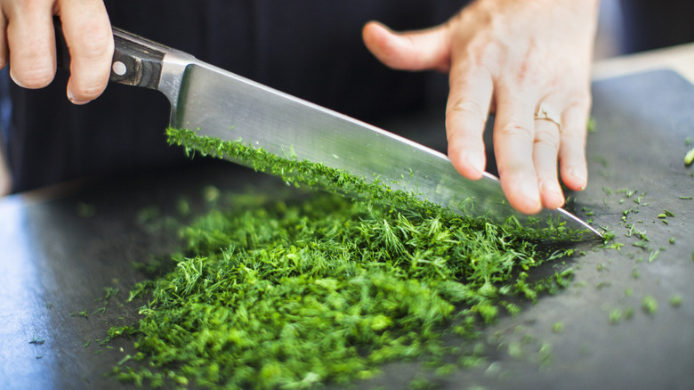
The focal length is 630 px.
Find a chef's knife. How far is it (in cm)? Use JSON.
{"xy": [304, 129], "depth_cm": 28.7}
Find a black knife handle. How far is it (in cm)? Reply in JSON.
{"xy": [125, 58], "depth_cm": 27.9}
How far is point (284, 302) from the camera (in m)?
0.252
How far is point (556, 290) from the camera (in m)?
0.250
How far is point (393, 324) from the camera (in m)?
0.243
